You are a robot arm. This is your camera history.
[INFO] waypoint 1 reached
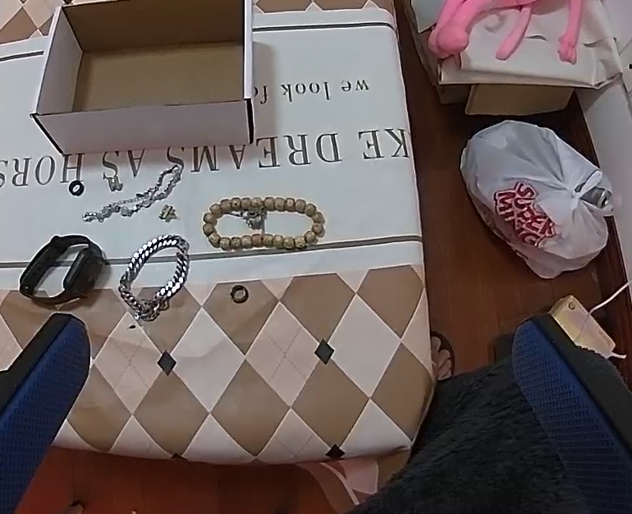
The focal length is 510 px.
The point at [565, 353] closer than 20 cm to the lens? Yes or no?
yes
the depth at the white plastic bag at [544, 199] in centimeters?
72.4 cm
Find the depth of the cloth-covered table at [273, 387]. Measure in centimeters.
37.5 cm
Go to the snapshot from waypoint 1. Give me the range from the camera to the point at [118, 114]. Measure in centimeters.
35.6 cm
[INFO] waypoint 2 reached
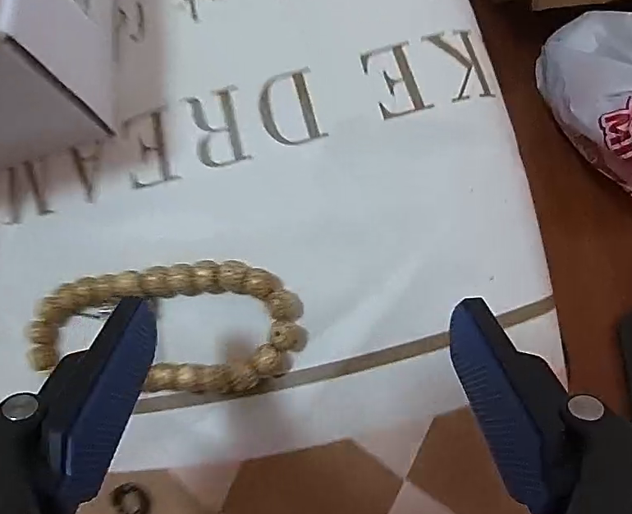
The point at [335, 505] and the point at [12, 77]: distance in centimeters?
16.1 cm
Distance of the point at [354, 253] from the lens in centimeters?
15.8 cm
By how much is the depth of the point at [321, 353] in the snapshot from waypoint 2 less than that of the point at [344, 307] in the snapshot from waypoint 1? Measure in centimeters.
24.1 cm
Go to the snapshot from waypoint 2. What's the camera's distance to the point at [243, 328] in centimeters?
15.8 cm
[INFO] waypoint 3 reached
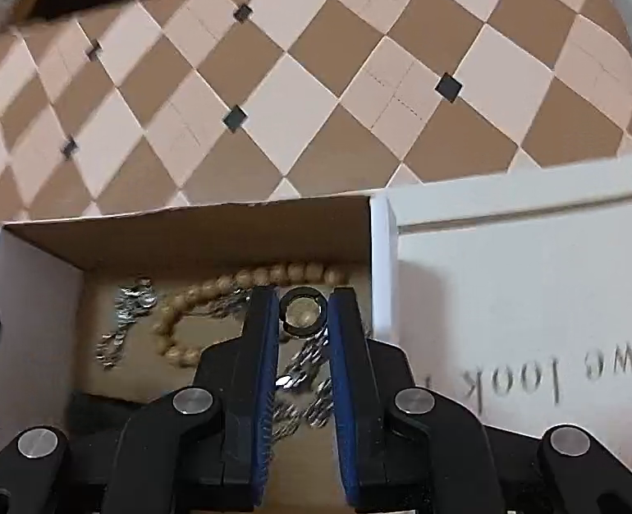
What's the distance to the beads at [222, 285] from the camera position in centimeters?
23.8 cm
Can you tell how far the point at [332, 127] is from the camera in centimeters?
26.0 cm
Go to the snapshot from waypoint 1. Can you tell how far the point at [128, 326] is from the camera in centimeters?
37.7 cm
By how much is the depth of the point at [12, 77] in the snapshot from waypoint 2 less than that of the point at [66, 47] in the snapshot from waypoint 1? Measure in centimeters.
27.2 cm
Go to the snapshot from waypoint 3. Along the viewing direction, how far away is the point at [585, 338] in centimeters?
20.1 cm
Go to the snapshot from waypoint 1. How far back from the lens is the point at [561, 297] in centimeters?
87.7 cm
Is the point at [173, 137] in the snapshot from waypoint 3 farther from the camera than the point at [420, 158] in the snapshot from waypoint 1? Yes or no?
no
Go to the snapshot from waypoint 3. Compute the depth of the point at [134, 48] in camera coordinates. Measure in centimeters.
31.4 cm
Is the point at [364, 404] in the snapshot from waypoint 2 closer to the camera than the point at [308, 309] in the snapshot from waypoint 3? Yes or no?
yes
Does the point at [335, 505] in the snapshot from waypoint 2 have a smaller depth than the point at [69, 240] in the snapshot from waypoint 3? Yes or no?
yes
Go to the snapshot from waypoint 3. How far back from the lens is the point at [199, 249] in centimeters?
22.2 cm
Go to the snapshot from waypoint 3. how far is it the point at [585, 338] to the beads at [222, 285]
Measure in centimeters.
16.9 cm
